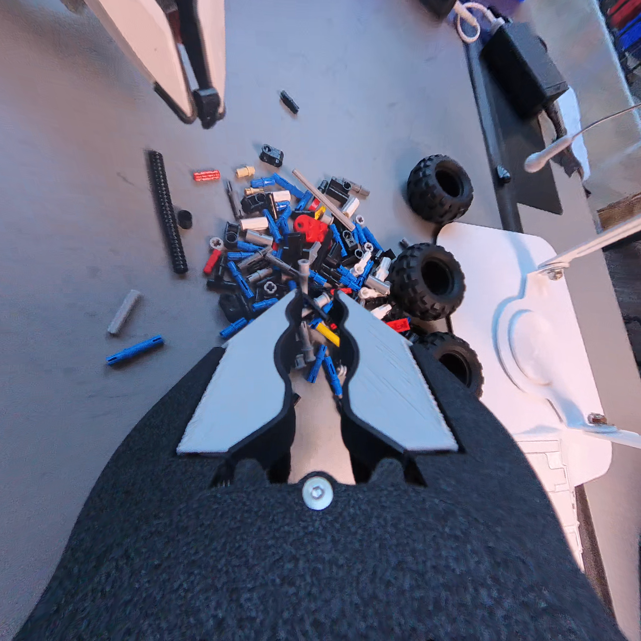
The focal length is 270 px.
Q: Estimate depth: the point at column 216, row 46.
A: about 10.5 centimeters
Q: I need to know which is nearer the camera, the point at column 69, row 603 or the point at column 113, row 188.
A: the point at column 69, row 603
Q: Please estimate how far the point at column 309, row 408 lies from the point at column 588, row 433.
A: about 23.0 centimeters
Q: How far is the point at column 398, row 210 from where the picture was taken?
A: about 22.1 centimeters
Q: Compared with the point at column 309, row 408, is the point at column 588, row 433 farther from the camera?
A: yes
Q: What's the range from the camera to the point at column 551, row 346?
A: about 23.5 centimeters
